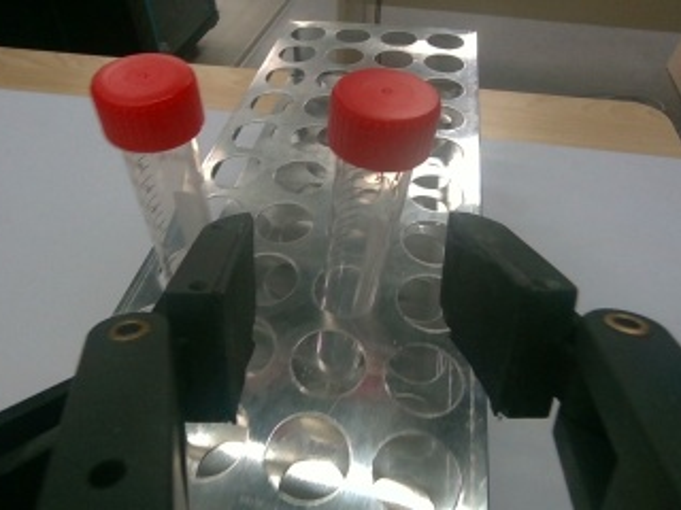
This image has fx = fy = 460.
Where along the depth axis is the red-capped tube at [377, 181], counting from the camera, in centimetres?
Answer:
9.0 centimetres
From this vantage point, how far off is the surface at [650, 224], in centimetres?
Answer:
26.0 centimetres
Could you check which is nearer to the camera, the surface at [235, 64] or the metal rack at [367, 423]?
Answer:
The metal rack at [367, 423]
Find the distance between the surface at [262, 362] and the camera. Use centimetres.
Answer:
11.7 centimetres
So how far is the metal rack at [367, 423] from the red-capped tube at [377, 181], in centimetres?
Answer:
5.6 centimetres
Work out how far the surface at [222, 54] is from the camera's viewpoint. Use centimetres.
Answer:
183.0 centimetres
